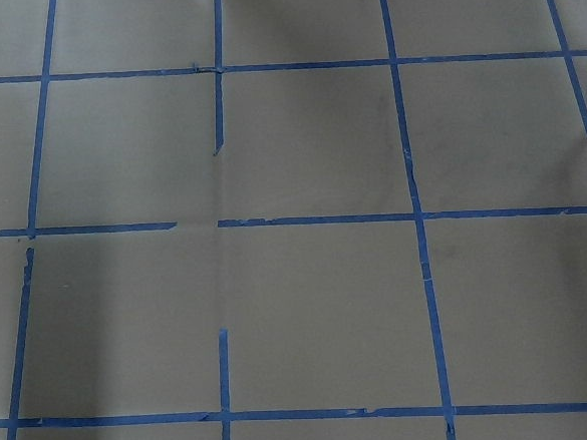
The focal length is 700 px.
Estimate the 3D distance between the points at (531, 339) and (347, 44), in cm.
46.3
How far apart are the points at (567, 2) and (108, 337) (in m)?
0.791
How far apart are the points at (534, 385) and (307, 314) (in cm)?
26.0
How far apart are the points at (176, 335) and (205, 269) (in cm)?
9.0
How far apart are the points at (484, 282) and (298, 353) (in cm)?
24.0
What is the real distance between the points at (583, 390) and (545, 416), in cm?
5.3
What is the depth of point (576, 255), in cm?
83.9
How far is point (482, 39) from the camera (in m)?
0.977
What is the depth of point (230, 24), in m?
1.013
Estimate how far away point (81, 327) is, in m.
0.840
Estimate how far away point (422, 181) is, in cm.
89.7
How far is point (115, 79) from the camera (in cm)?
98.7
